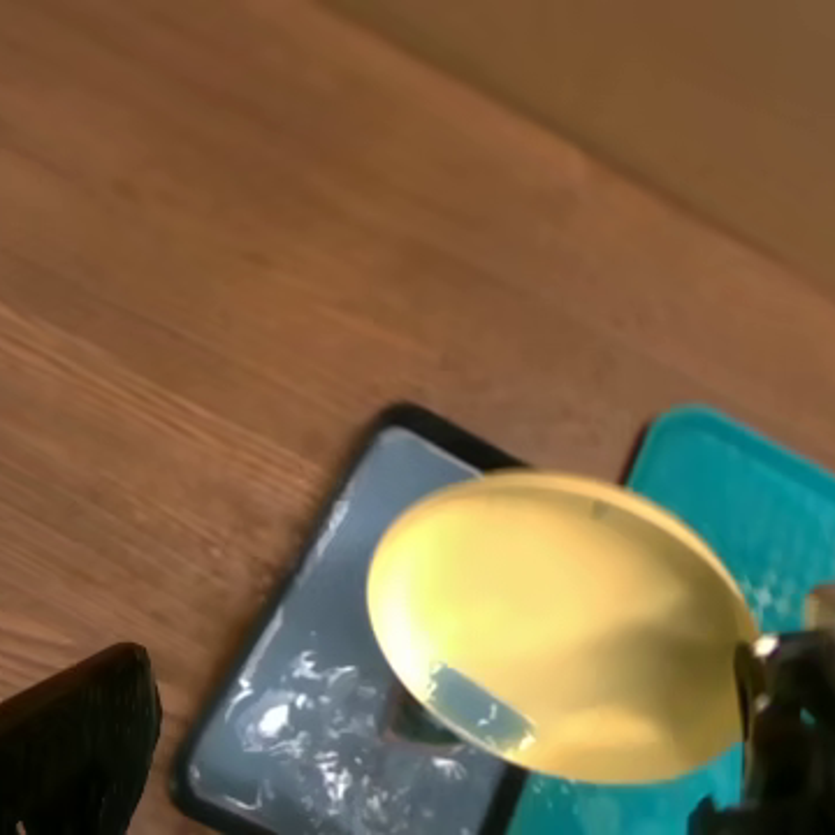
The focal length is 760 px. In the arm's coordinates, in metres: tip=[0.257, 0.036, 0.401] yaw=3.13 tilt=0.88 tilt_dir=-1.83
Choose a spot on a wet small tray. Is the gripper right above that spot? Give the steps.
Wet small tray: pixel (302, 699)
Spot straight below the gripper: (321, 716)
Gap right in the picture ~ -0.013 m
Gap up in the picture ~ 0.009 m
Picture right, in the arm's axes = (cos(yaw), sin(yaw)) = (cos(3.13), sin(3.13)) = (-1.000, 0.012)
Picture up, in the arm's axes = (-sin(yaw), cos(yaw)) = (-0.012, -1.000)
Move = gap right * picture right + gap up * picture up = -0.013 * (-1.000, 0.012) + 0.009 * (-0.012, -1.000) = (0.013, -0.009) m
Target = tip + move = (0.257, 0.036) + (0.013, -0.009) = (0.270, 0.027) m
Distance to move = sqrt(0.013**2 + (-0.009)**2) = 0.016 m
Lined up (within 0.02 m)? 0.016 < 0.02, so yes
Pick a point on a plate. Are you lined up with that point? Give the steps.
Plate: pixel (557, 613)
Spot straight below the gripper: (321, 716)
Gap right in the picture ~ 0.095 m
Gap up in the picture ~ 0.046 m
Picture right, in the arm's axes = (cos(yaw), sin(yaw)) = (cos(3.13), sin(3.13)) = (-1.000, 0.012)
Picture up, in the arm's axes = (-sin(yaw), cos(yaw)) = (-0.012, -1.000)
Move = gap right * picture right + gap up * picture up = 0.095 * (-1.000, 0.012) + 0.046 * (-0.012, -1.000) = (-0.096, -0.045) m
Target = tip + move = (0.257, 0.036) + (-0.096, -0.045) = (0.161, -0.009) m
Distance to move = sqrt((-0.096)**2 + (-0.045)**2) = 0.106 m
Lined up (within 0.02 m)? 0.106 >= 0.02, so no
